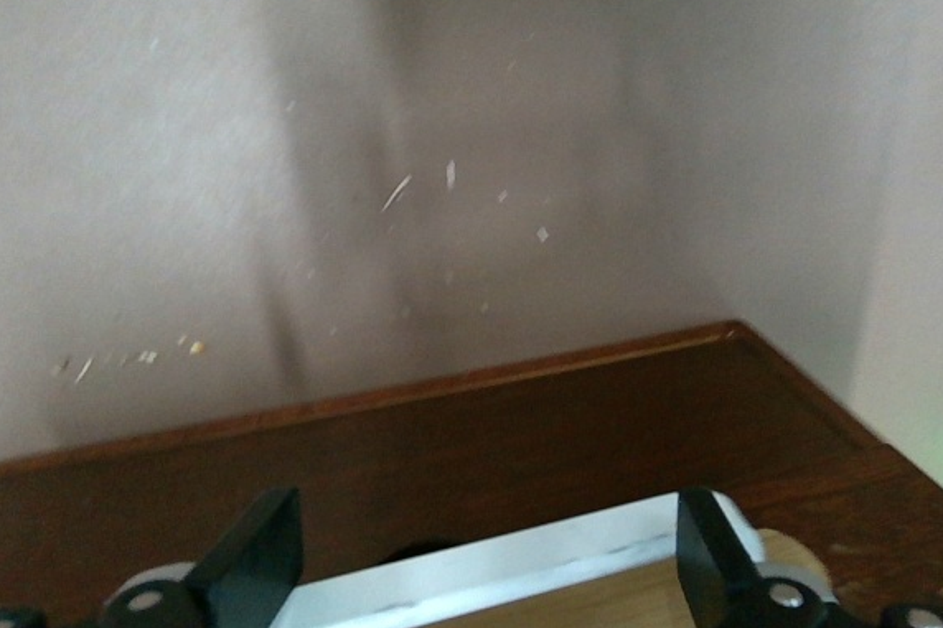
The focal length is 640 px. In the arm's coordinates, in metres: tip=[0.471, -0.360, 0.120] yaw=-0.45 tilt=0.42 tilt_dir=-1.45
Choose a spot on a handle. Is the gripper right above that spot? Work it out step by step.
Handle: pixel (556, 551)
Spot straight below the gripper: (431, 291)
Error right in the picture ≈ 0.017 m
Error up in the picture ≈ -0.007 m
Picture right, in the arm's axes = (cos(yaw), sin(yaw)) = (cos(-0.45), sin(-0.45)) = (0.900, -0.435)
Picture up, in the arm's axes = (-sin(yaw), cos(yaw)) = (0.435, 0.900)
Move = error right · picture right + error up · picture up = 0.017 · (0.900, -0.435) + (-0.007) · (0.435, 0.900) = (0.012, -0.014) m
Goal = tip + move = (0.471, -0.360) + (0.012, -0.014) = (0.483, -0.374) m
Distance to move = √(0.012² + (-0.014)²) = 0.018 m
Lined up (within 0.02 m)? 0.018 < 0.02, so yes
